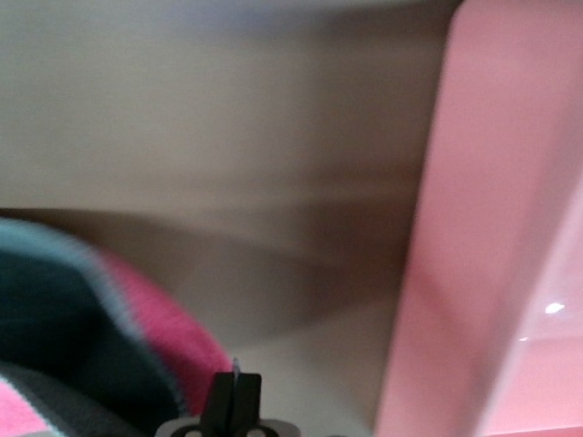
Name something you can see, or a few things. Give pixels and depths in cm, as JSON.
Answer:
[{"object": "cloth", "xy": [27, 304], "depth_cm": 21.9}]

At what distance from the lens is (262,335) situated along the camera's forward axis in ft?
0.868

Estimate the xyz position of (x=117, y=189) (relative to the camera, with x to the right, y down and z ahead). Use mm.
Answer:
(-77, -13, 203)

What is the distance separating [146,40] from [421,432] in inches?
8.32

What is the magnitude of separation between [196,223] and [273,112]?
0.065m

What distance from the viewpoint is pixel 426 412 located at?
0.215 m

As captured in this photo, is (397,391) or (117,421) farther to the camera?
(397,391)

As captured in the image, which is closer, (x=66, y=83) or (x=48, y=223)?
(x=66, y=83)

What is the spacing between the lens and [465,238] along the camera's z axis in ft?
0.563

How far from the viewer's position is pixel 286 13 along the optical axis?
0.174m

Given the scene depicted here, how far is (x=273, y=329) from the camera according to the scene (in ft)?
0.864

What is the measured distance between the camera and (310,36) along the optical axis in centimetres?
18.0

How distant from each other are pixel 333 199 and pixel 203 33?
0.093 m

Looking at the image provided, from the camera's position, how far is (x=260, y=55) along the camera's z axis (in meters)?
0.181

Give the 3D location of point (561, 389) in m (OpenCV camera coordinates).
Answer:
(0.189, 0.120, 0.329)

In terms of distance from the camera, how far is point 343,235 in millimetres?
234

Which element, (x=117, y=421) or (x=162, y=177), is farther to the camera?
(x=162, y=177)
